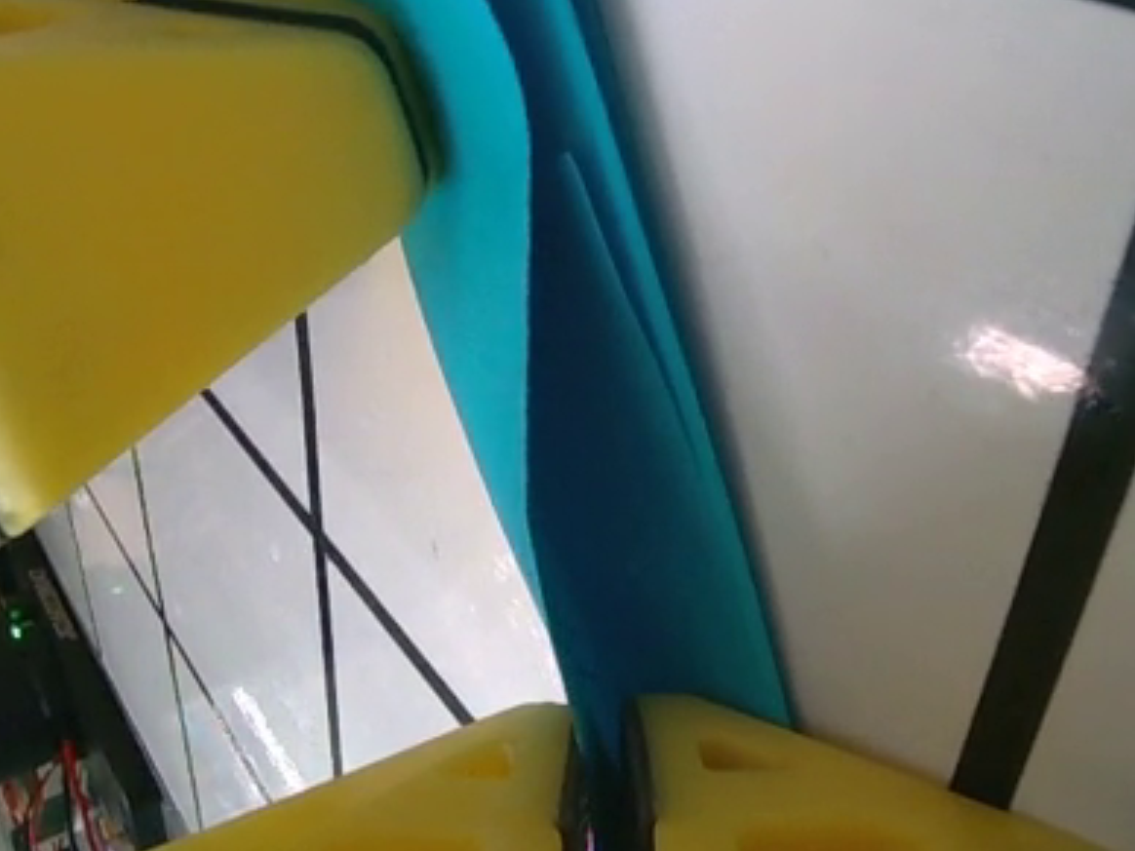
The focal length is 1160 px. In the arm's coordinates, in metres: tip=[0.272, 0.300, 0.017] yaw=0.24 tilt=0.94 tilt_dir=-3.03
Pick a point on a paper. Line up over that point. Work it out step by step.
Paper: pixel (630, 466)
Where the gripper would land: (609, 757)
Error right in the picture ≈ -0.001 m
Error up in the picture ≈ 0.025 m
Picture right, in the arm's axes = (cos(yaw), sin(yaw)) = (cos(0.24), sin(0.24)) = (0.971, 0.238)
Picture up, in the arm's axes = (-sin(yaw), cos(yaw)) = (-0.238, 0.971)
Move = error right · picture right + error up · picture up = -0.001 · (0.971, 0.238) + 0.025 · (-0.238, 0.971) = (-0.007, 0.024) m
Goal = tip + move = (0.272, 0.300) + (-0.007, 0.024) = (0.265, 0.324) m
Length of the move = √((-0.007)² + 0.024²) = 0.025 m
Lined up before the move (within 0.02 m)? 0.025 ≥ 0.02, so no
